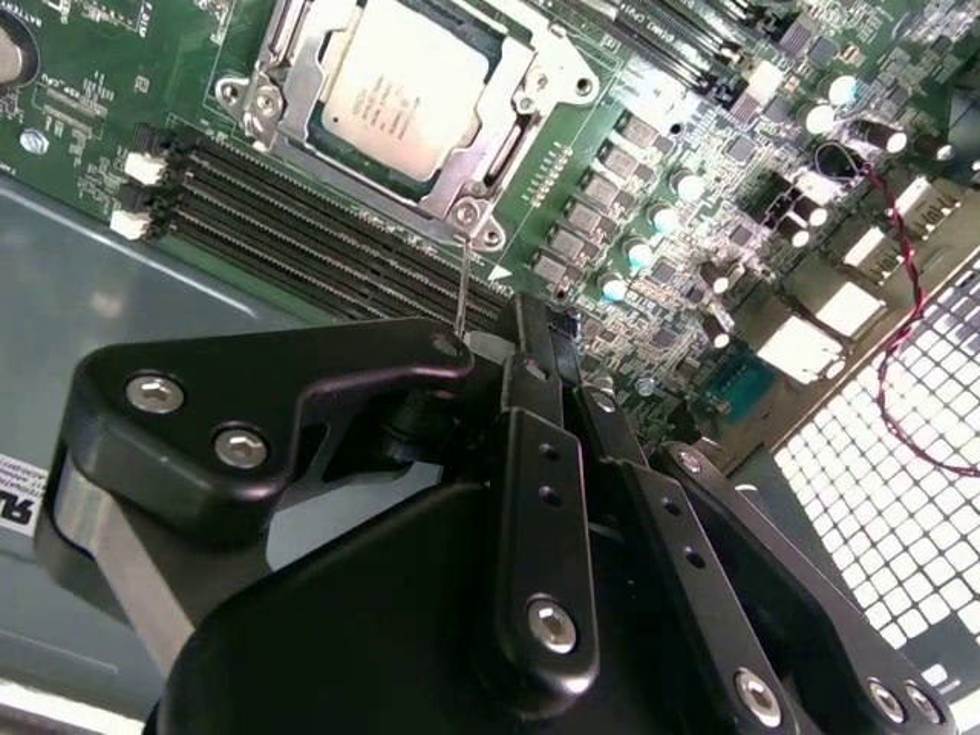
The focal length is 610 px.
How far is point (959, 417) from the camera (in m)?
0.155
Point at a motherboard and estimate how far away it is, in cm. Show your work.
Pixel: (651, 164)
Edge pixels: (104, 222), (940, 222)
Size in the image = 940 - 104 = 836 px
True size ≈ 26.3 cm
Distance = focal length * true size / size in the image = 610 * 26.3 / 836 = 19.2 cm
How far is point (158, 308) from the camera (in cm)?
19.4
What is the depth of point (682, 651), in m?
0.070
